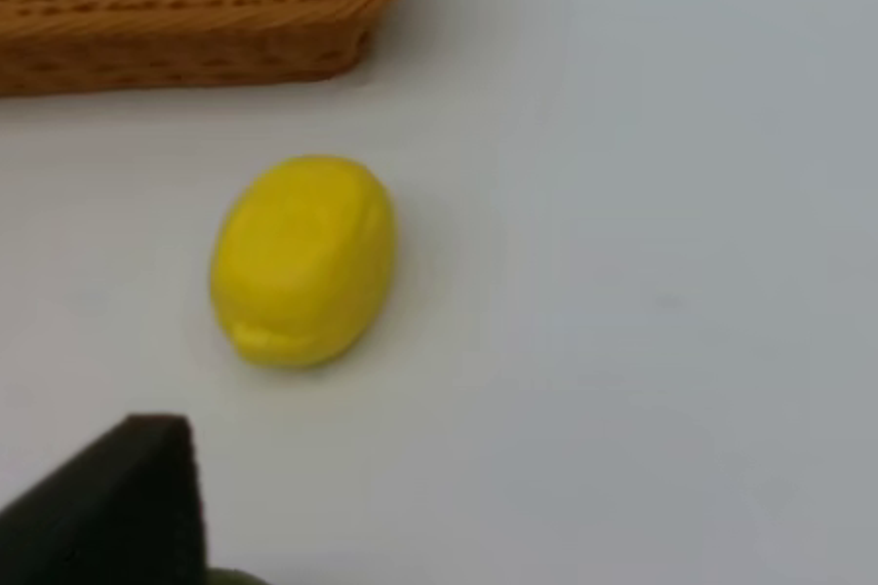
lateral delta fingertips to the lemon at (307, 244)
Round it. Answer in a sentence.
Answer:
The horizontal offset in the image from the tool tip to the lemon at (307, 244) is 4 in left.
Robot, how far forward along the gripper's pointing direction is the lemon at (307, 244) from your fingertips? Round it. Answer in a sentence.
Answer:
The along-axis distance from the fingertips to the lemon at (307, 244) works out to 11 in.
